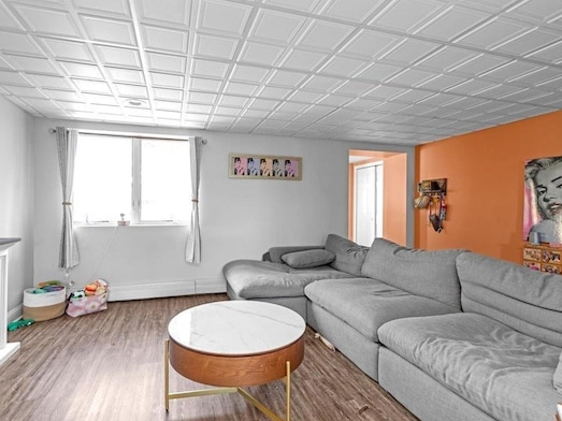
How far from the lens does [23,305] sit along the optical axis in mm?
3343

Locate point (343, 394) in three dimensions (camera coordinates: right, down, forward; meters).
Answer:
(0.41, 1.25, 2.14)

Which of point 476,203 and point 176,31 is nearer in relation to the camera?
point 176,31

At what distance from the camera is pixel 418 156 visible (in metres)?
5.83

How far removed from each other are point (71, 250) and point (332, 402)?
353cm

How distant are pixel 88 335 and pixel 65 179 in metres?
2.01

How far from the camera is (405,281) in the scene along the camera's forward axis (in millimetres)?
3118

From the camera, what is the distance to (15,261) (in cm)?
330

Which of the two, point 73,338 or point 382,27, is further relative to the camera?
point 73,338

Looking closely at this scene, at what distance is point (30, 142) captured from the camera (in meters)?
3.67

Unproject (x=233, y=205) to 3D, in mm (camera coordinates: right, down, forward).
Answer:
(-725, -73, 4674)

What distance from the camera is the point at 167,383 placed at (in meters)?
1.86

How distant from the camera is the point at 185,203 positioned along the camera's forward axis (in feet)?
14.7

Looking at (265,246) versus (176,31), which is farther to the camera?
(265,246)

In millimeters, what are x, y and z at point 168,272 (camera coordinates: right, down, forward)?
(-1615, 880, 4331)

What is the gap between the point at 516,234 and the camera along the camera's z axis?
4.18 meters

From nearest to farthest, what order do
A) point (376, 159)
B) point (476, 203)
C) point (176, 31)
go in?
point (176, 31) < point (476, 203) < point (376, 159)

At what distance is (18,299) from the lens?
338cm

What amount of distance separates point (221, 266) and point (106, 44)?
323cm

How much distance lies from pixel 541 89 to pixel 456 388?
9.65ft

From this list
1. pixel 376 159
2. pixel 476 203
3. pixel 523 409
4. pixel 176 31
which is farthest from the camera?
pixel 376 159

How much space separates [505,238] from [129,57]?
15.7 feet

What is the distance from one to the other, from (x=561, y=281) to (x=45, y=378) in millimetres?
3609
